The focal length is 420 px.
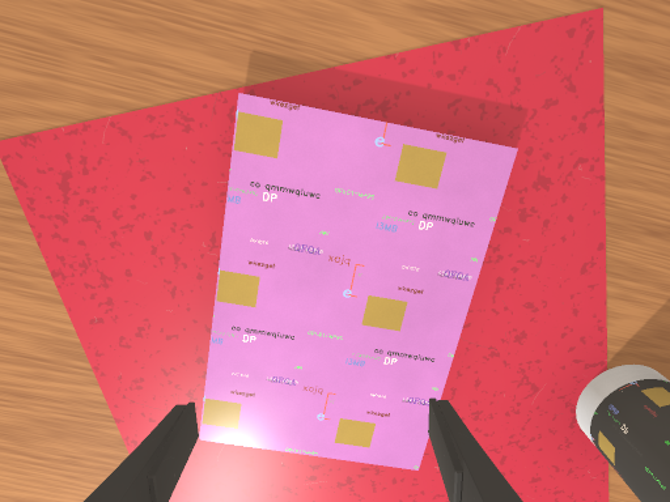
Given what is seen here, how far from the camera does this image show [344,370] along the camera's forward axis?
236mm

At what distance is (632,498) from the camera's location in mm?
284

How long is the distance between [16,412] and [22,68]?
0.20 meters

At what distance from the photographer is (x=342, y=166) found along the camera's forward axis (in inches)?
7.97

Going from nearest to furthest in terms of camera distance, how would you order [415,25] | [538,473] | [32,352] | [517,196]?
[415,25] → [517,196] → [32,352] → [538,473]

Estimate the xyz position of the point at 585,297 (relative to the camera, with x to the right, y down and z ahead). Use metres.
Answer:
(0.143, 0.026, 0.239)

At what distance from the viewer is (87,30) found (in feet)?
0.64

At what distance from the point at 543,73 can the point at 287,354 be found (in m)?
0.19

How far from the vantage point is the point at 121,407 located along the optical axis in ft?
0.84

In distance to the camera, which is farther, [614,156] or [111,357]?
[111,357]

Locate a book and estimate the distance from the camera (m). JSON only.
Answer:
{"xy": [343, 280], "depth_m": 0.220}

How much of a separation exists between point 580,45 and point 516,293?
12.9 centimetres

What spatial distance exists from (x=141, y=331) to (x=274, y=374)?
0.08 metres

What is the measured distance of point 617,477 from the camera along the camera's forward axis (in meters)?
0.28

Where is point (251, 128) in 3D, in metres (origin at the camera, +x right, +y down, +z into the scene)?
(-0.039, -0.057, 0.197)

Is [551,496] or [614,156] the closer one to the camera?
[614,156]

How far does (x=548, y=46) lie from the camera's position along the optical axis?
7.85 inches

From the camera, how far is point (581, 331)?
245 mm
